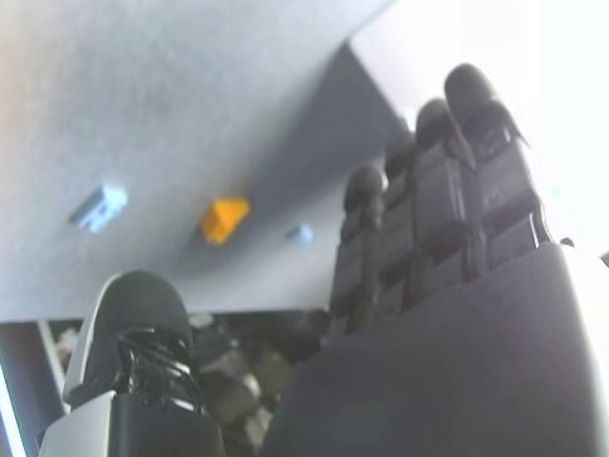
(1) How far does point x=1, y=184 lie from the point of view of this shot? A rough figure will do.
Solution: 25cm
(2) Which is nearest the camera out of point x=320, y=25 and point x=72, y=291?
Solution: point x=320, y=25
(3) Range to point x=574, y=100? A rough figure will do.
Solution: 20cm
(4) depth of point x=67, y=146
A rough figure will do.
Solution: 25cm
(5) Distance from camera: which is greater, point x=22, y=311 or point x=223, y=45?
Solution: point x=22, y=311
(6) Estimate the distance that separates point x=574, y=100 and point x=320, y=25. A rough figure will do.
Solution: 15cm
